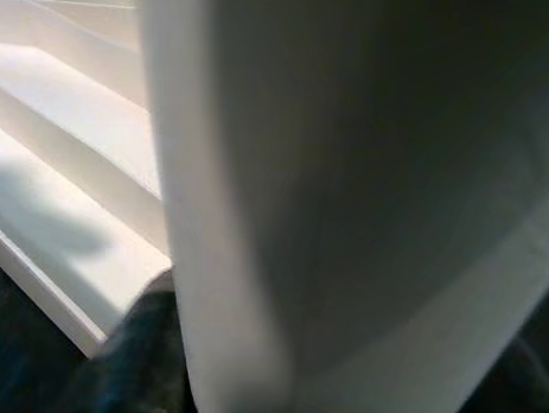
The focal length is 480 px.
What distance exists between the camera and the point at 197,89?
0.06 m

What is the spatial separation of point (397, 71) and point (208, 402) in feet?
0.15

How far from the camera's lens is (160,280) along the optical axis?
7.8cm

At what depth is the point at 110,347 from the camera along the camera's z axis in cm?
6.3

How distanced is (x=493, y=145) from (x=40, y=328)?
15.2cm

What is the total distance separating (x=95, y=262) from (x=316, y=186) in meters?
0.13

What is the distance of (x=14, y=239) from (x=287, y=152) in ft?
0.50

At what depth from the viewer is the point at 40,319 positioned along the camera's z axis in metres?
0.16

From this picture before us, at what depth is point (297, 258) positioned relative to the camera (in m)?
0.06

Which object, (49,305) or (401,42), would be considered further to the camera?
(49,305)

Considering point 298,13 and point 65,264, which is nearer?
point 298,13

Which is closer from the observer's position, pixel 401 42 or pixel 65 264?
pixel 401 42

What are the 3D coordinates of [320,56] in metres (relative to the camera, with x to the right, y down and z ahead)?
(0.005, -0.015, 0.050)

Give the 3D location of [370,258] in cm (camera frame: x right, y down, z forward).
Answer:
(1.1, 0.6, 5.8)

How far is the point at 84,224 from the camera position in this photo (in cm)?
17.5

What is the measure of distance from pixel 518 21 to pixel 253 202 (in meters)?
0.03

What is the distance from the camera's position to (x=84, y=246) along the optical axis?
169mm

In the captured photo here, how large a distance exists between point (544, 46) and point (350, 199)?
0.98 inches

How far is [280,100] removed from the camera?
5.3 cm

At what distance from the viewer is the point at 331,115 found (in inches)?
2.05

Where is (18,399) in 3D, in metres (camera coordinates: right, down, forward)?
(-0.077, 0.058, 0.140)
